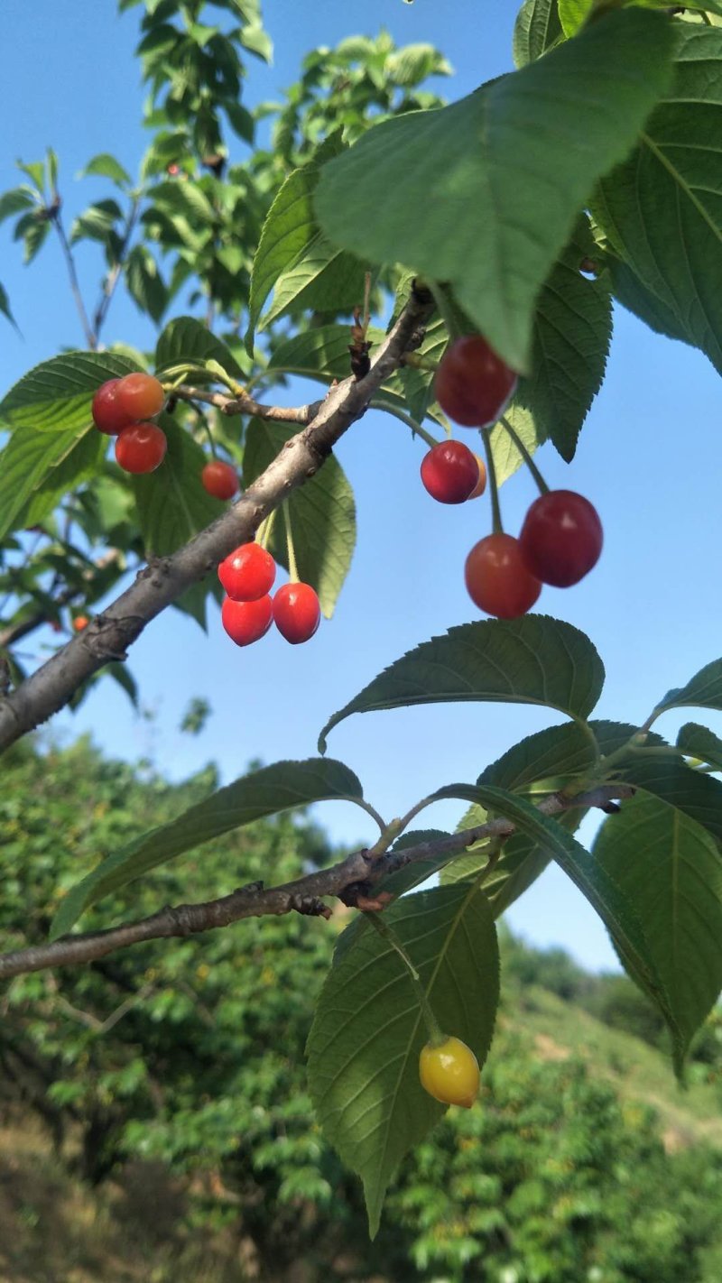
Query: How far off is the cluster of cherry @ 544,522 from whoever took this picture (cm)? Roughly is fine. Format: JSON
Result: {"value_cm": 27}
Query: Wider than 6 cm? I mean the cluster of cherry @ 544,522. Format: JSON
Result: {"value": false}
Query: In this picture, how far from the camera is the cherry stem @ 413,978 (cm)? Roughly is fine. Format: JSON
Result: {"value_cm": 30}
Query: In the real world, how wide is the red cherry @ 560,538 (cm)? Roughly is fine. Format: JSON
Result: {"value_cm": 2}
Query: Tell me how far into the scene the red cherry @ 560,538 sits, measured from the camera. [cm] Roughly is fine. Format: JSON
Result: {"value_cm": 26}
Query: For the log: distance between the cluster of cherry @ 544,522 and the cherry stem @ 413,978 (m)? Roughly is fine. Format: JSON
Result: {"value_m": 0.11}
